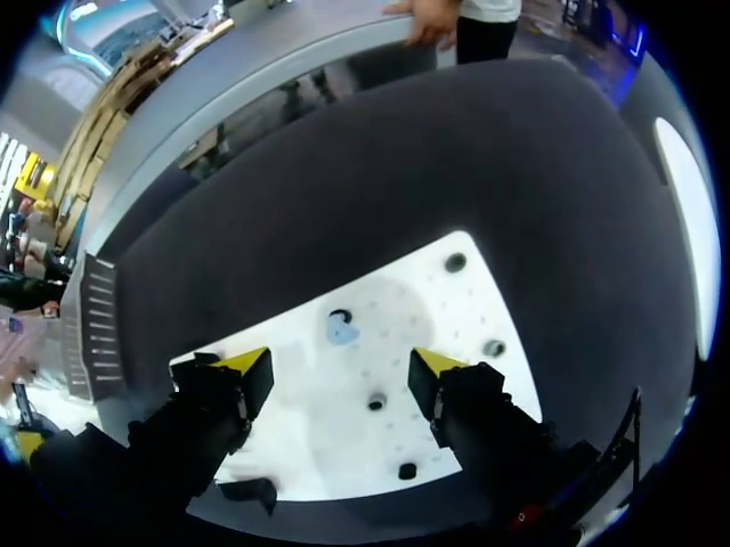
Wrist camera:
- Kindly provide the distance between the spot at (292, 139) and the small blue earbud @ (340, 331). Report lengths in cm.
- 18.9 cm.
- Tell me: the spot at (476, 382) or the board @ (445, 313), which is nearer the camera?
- The spot at (476, 382).
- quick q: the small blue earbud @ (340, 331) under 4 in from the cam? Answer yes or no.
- No.
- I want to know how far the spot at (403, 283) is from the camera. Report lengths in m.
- 0.149 m.
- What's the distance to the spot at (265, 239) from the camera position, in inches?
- 7.6 in.
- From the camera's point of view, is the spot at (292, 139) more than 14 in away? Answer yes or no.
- No.
